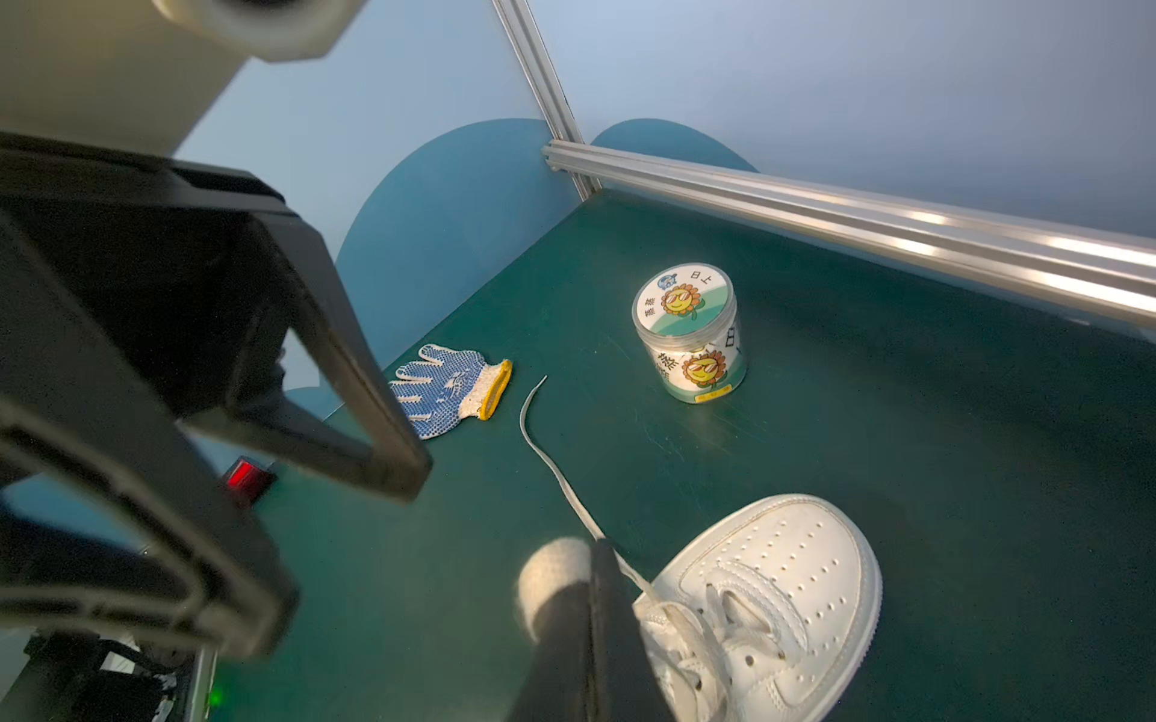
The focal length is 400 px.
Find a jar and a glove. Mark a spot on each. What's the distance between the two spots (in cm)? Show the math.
Jar: pixel (684, 304), depth ≈ 32.5 cm
Glove: pixel (451, 387), depth ≈ 51.8 cm
Gap across the image ≈ 26.4 cm
Depth gap = 51.8 - 32.5 = 19.3 cm
Total distance = √(gap across the image² + depth gap²) = √(26.4² + 19.3²) = 32.7 cm
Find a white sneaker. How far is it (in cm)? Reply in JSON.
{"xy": [756, 612], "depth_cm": 19.6}
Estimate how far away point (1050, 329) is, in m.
0.283
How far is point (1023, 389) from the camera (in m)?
0.267
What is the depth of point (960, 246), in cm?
26.9
